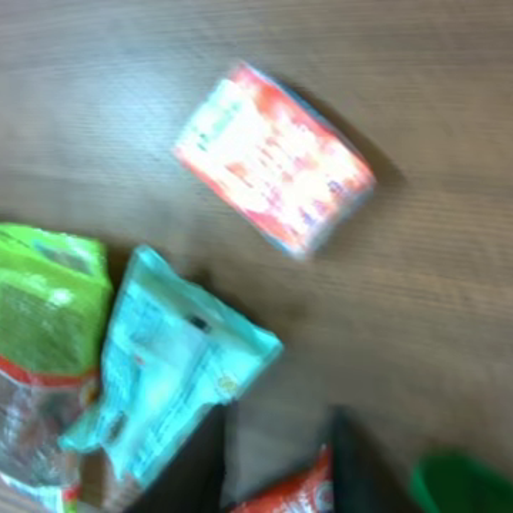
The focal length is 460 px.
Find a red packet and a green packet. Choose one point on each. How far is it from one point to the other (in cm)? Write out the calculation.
Red packet: pixel (261, 148), depth ≈ 19.2 cm
Green packet: pixel (188, 354), depth ≈ 20.7 cm
Gap in the image plane ≈ 9.4 cm
Depth gap = 20.7 − 19.2 = 1.5 cm
Distance = √(gap in the image plane² + depth gap²) = √(9.4² + 1.5²) = 9.5 cm
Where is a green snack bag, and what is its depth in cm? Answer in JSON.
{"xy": [12, 280], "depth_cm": 24.7}
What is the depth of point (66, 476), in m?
0.264
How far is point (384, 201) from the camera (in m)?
0.208
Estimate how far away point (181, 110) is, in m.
0.236
